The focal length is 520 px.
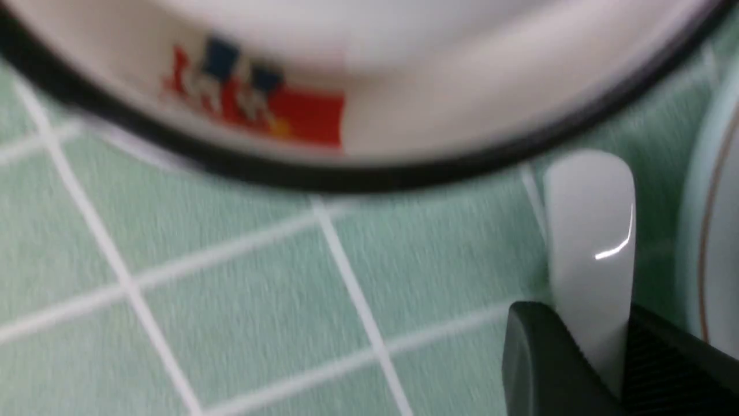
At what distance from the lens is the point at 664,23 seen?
0.214 ft

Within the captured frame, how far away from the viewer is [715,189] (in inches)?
3.92

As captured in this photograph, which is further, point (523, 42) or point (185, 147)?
point (523, 42)

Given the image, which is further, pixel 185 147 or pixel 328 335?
pixel 328 335

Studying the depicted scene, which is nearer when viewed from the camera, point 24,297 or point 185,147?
point 185,147

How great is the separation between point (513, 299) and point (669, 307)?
0.121 feet

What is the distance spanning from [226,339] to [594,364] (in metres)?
0.08

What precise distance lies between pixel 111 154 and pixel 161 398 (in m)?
0.06

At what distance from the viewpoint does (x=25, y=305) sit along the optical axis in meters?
0.12

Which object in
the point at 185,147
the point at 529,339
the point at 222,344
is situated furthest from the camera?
the point at 222,344

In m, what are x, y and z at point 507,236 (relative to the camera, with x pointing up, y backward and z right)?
(-0.005, -0.118, 0.031)

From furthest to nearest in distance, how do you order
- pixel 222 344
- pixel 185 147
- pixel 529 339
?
pixel 222 344 > pixel 529 339 > pixel 185 147

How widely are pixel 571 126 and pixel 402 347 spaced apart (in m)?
0.08

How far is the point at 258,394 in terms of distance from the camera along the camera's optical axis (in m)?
0.12

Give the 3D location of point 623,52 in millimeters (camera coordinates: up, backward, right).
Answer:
(20, -66, 32)

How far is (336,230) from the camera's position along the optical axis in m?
0.12

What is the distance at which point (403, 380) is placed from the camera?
125 mm

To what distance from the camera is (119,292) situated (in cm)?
11.5

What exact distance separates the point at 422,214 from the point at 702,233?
55 millimetres

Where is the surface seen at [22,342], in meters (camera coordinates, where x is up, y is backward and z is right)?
(-0.029, -0.117, -0.078)

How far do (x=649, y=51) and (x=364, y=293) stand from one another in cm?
7.6

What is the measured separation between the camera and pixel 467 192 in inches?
4.55

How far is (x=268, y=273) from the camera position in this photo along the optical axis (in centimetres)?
11.7
